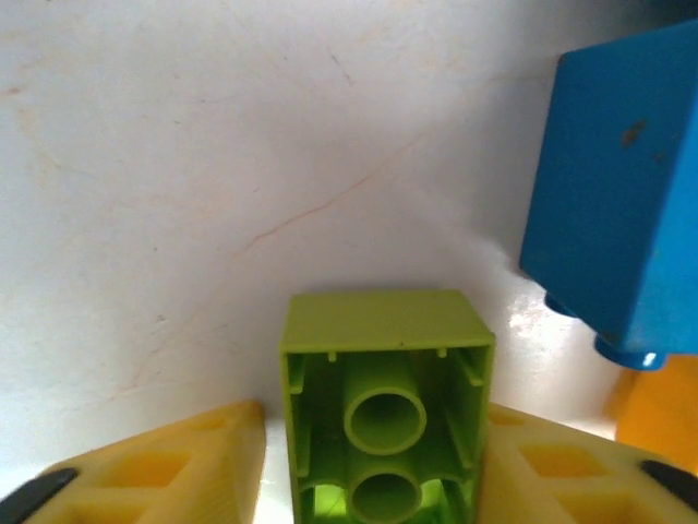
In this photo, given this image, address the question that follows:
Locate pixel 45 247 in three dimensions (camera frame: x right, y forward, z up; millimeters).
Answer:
(-55, 77, 3)

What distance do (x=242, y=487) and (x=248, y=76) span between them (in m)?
0.073

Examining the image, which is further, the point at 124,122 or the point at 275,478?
the point at 275,478

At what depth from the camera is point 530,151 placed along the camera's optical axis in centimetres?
7.5

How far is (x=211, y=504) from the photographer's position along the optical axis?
2.52 inches

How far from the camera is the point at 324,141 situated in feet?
0.240

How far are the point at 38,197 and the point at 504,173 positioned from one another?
8.2 cm

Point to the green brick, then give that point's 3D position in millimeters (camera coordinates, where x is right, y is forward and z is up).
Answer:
(382, 316), at (5, 72, -9)

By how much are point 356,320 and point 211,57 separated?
48 mm

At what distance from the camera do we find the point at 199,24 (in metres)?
0.067

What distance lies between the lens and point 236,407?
8.6 centimetres

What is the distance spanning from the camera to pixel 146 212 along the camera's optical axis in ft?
0.249

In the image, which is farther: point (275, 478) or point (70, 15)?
point (275, 478)

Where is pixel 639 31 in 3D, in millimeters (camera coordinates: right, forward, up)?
(47, 69, 38)

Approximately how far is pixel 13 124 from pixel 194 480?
0.064 meters

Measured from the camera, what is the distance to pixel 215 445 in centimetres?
7.0

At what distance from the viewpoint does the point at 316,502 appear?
0.088m
